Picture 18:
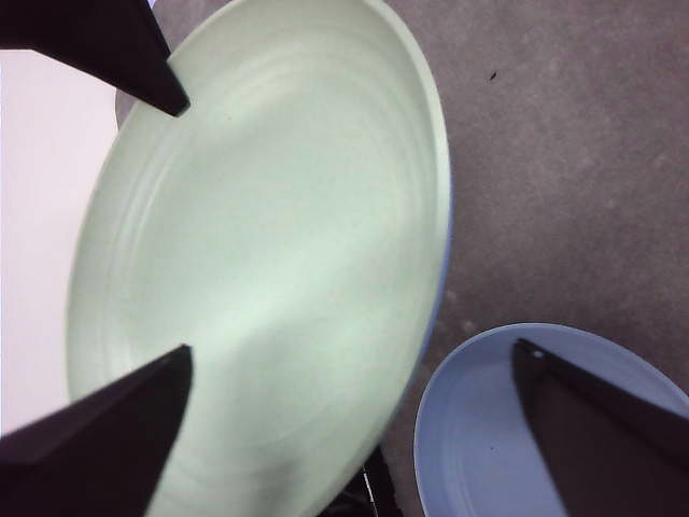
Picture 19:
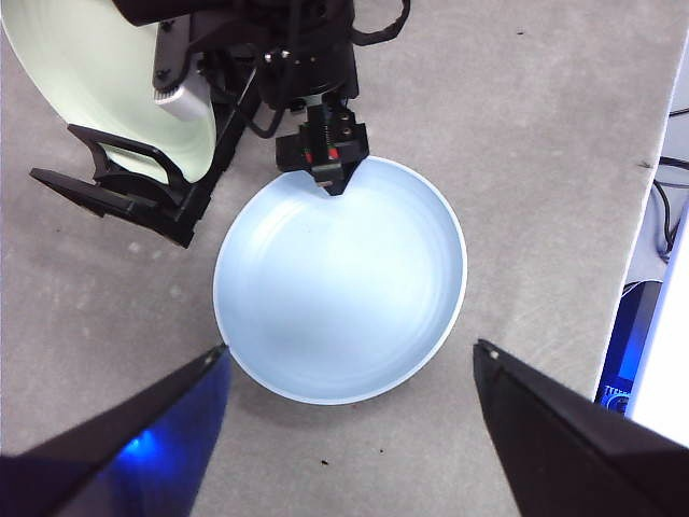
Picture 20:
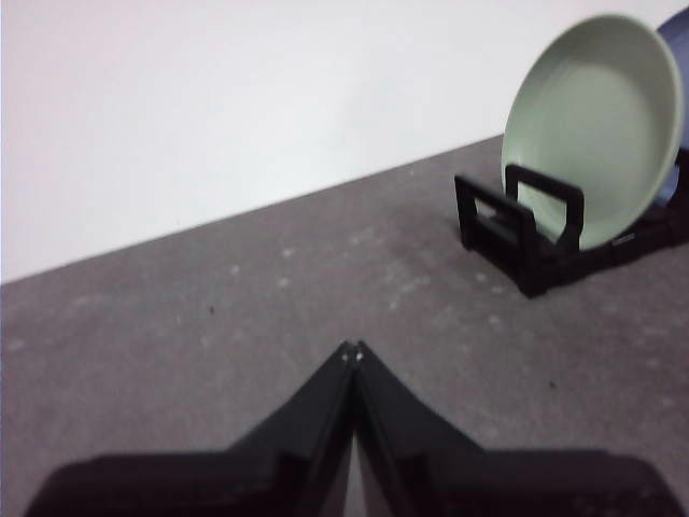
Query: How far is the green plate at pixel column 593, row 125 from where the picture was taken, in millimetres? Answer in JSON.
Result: {"value_mm": 429}
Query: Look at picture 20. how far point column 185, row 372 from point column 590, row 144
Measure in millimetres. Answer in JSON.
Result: {"value_mm": 400}
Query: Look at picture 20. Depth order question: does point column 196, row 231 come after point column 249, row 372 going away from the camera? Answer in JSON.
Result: {"value": true}
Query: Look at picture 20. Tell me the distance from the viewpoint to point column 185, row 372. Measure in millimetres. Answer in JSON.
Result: {"value_mm": 409}
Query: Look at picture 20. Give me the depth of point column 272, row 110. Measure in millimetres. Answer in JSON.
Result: {"value_mm": 697}
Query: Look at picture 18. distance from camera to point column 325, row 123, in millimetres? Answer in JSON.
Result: {"value_mm": 167}
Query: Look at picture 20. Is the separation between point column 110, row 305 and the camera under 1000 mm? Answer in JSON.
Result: {"value": true}
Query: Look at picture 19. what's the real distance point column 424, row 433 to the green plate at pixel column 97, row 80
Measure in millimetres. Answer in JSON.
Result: {"value_mm": 400}
